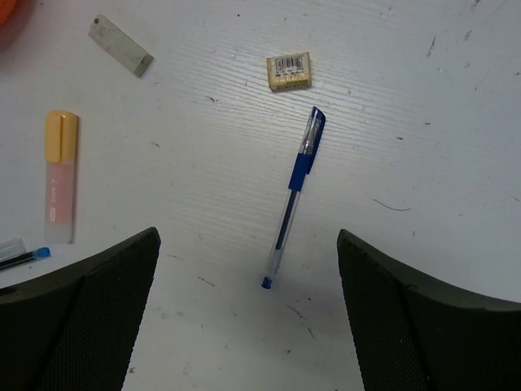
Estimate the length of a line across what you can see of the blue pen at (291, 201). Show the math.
True size ≈ 14.7 cm
Endpoints: (265, 287), (320, 110)
Size in the image = √((320 - 265)² + (287 - 110)²) = 185 px
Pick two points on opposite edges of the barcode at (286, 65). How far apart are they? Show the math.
True size ≈ 2.0 cm
Endpoints: (275, 67), (302, 63)
Size in the image = √((302 - 275)² + (67 - 63)²) = 27 px
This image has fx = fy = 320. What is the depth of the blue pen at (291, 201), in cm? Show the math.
Distance = focal length · true size / size in the image = 320 · 14.7 / 185 = 25.4 cm
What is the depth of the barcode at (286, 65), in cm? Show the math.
Distance = focal length · true size / size in the image = 320 · 2.0 / 27 = 23.7 cm
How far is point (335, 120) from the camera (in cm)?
24.6
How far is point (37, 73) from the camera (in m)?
0.285
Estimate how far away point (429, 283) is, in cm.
8.7
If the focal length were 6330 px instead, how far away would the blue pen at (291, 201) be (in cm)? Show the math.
Distance = focal length · true size / size in the image = 6330 · 14.7 / 185 = 503.0 cm
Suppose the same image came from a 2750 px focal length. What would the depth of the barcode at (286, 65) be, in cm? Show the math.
Distance = focal length · true size / size in the image = 2750 · 2.0 / 27 = 203.7 cm
